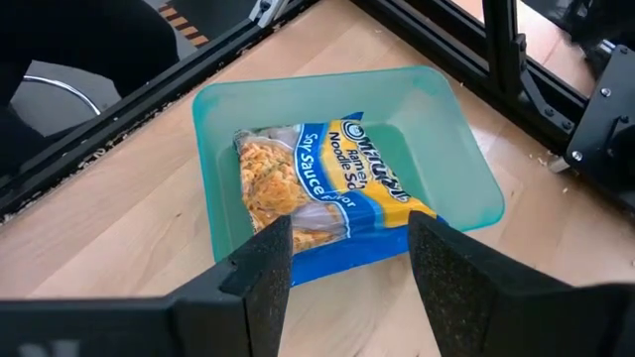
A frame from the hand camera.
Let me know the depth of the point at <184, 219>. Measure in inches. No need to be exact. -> about 9 inches
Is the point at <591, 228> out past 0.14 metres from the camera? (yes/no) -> yes
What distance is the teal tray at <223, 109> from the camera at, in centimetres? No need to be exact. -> about 26 centimetres
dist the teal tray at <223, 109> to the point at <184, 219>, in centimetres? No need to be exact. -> about 9 centimetres
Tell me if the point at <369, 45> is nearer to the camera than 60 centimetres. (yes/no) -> yes
